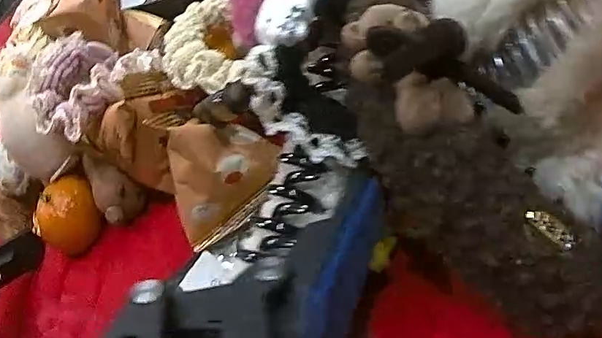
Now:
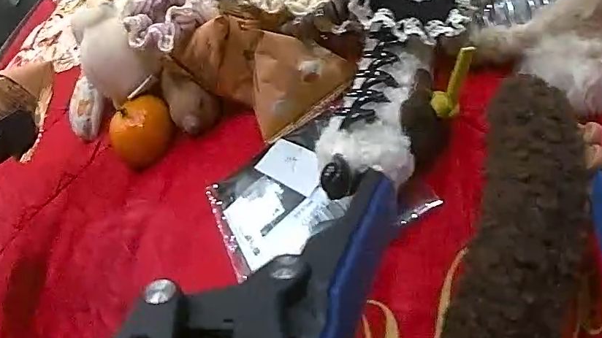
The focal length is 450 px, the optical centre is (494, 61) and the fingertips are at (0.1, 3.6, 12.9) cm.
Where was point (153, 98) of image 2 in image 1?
[77, 179]
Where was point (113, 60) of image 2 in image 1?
[27, 142]
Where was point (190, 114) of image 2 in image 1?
[112, 206]
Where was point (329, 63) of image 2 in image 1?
[255, 158]
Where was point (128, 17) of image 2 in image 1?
[34, 94]
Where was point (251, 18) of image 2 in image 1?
[167, 93]
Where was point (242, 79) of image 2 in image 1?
[162, 169]
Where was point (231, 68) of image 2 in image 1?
[147, 158]
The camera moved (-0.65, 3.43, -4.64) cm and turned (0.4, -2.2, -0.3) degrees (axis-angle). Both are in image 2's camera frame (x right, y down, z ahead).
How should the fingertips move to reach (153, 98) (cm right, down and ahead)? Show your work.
Same point in image 1: (77, 179)
Lens distortion: too large to triangulate
Depth by eye ≈ 18.2 cm
Right of the camera ≈ -17.6 cm
Down from the camera ≈ 1.9 cm
Offset = (right, down, depth) − fingertips = (-17.6, 1.9, 18.2) − (0.1, 3.6, 12.9) = (-17.7, -1.7, 5.3) cm
If I closed now, would that point be between the fingertips? no
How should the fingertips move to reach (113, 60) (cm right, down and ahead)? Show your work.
Same point in image 1: (27, 142)
Lens distortion: too large to triangulate
Depth by eye ≈ 16.5 cm
Right of the camera ≈ -19.1 cm
Down from the camera ≈ 0.0 cm
Offset = (right, down, depth) − fingertips = (-19.1, 0.0, 16.5) − (0.1, 3.6, 12.9) = (-19.2, -3.6, 3.6) cm
If I closed now, would that point be between the fingertips? no
